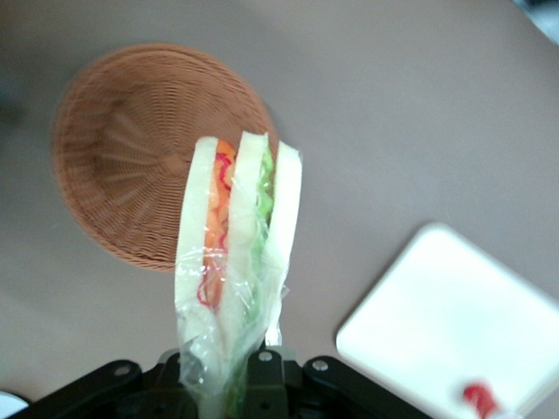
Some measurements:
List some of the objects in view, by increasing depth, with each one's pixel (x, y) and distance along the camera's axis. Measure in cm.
brown wicker basket: [126, 133]; 47.2 cm
white cutting board: [446, 316]; 55.9 cm
red object: [479, 395]; 58.7 cm

